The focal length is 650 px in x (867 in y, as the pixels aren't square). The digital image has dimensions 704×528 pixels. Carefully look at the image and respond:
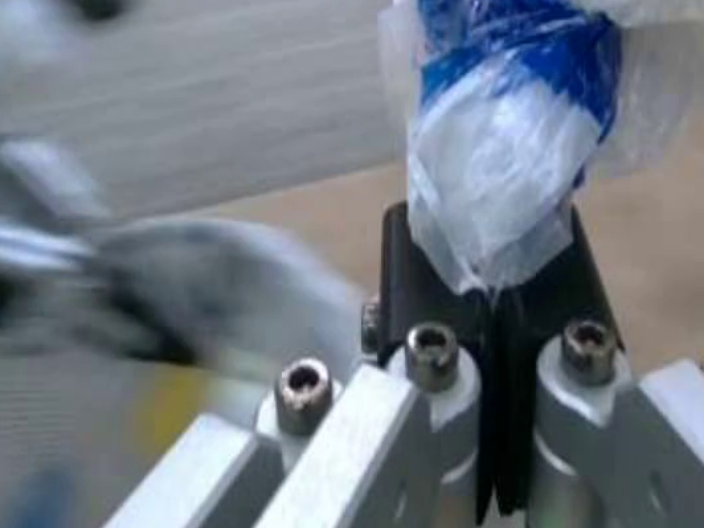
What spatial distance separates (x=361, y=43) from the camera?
1050mm

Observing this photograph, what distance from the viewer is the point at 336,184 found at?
0.833 m

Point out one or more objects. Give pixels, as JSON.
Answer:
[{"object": "wrapper", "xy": [555, 16]}]

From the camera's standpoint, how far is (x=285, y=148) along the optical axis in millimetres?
898

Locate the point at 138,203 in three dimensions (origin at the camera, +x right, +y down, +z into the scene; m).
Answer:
(-0.284, -0.063, 0.870)

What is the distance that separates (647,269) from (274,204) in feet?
1.499

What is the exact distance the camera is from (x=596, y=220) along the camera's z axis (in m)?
0.742

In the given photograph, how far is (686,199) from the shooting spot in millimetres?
743

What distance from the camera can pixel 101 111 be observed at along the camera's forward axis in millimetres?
1011

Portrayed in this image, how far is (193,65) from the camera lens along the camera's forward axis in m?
1.063

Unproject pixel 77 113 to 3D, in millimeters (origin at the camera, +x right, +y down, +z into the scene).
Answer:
(-427, -179, 1013)

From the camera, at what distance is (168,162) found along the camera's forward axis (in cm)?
91.1
